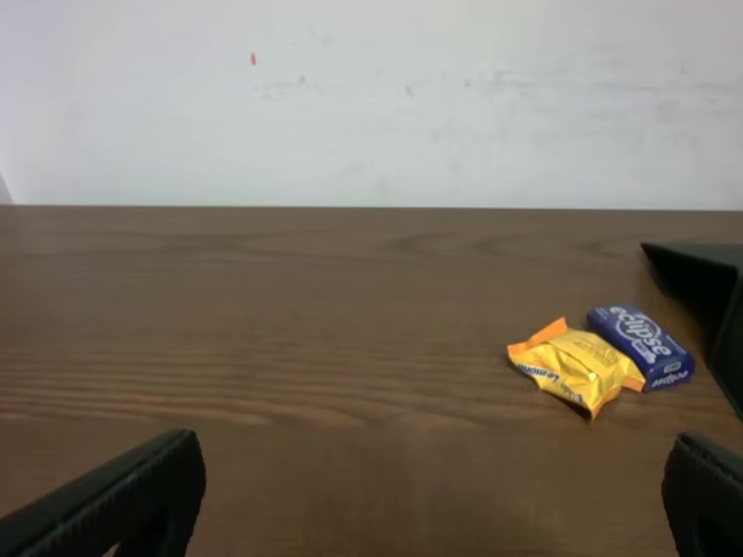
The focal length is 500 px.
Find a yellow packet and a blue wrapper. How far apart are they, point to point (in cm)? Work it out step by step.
Yellow packet: pixel (571, 362), depth ≈ 33.2 cm
Blue wrapper: pixel (623, 325), depth ≈ 36.8 cm
Difference across the image ≈ 5.2 cm
Depth difference = 36.8 - 33.2 = 3.6 cm
Distance = √(difference across the image² + depth difference²) = √(5.2² + 3.6²) = 6.3 cm
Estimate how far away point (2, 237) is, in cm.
54.5
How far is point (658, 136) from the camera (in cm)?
56.8
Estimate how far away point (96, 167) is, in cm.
60.7
